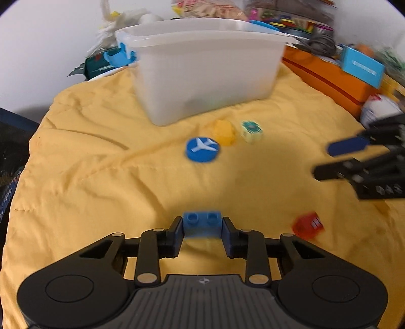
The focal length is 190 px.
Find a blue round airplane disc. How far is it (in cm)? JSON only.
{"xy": [202, 149], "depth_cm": 21.5}
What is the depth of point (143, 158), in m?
0.21
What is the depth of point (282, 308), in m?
0.04
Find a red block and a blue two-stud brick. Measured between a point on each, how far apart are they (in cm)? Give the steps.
Red block: at (307, 224), depth: about 14.2 cm
Blue two-stud brick: at (201, 224), depth: about 14.0 cm
Difference across the image: about 9.1 cm
Depth difference = 14.2 - 14.0 = 0.2 cm
Total distance = sqrt(difference across the image^2 + depth difference^2) = sqrt(9.1^2 + 0.2^2) = 9.1 cm
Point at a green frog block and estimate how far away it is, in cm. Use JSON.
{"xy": [251, 130], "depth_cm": 23.3}
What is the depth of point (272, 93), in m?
0.34
